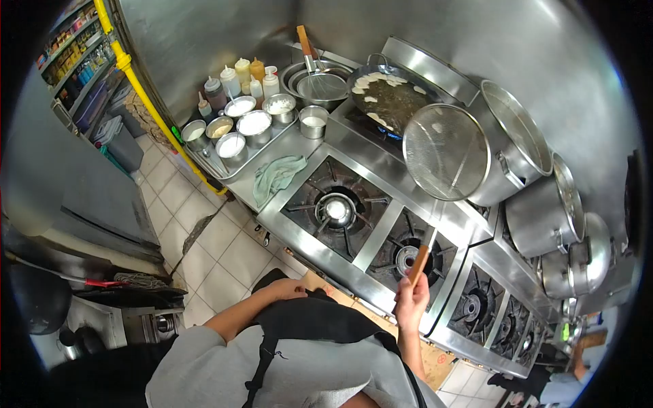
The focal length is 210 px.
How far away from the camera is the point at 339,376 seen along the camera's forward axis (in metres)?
0.181

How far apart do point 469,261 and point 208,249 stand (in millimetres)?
1571

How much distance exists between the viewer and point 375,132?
2.266 feet

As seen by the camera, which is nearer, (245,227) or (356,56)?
(356,56)

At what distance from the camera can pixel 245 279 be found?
1258 mm

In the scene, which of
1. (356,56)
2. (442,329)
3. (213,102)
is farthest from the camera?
(356,56)

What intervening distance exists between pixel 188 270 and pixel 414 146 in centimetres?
158.4

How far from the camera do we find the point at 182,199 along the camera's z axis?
4.636 ft

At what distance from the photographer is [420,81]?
2.288 feet

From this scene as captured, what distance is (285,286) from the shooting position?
545 millimetres

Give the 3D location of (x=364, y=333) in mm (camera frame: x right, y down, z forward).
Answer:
(68, 210, 286)

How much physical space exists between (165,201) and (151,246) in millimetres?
433

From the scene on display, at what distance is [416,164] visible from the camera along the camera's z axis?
0.417 meters

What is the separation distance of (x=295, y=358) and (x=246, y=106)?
86.7cm

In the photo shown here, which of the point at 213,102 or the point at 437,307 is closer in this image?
the point at 437,307

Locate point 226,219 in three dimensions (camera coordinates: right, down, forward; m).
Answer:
(-0.696, 0.118, 1.418)

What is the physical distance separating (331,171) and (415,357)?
0.667m

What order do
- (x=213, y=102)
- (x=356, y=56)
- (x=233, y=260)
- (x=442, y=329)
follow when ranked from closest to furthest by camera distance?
(x=442, y=329) → (x=213, y=102) → (x=356, y=56) → (x=233, y=260)

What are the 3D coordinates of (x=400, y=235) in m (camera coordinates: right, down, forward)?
(0.287, 0.120, 0.730)

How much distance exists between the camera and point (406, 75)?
0.697 meters

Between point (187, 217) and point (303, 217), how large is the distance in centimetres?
119.0

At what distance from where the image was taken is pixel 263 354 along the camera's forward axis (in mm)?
186

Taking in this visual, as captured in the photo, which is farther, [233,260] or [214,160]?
[233,260]
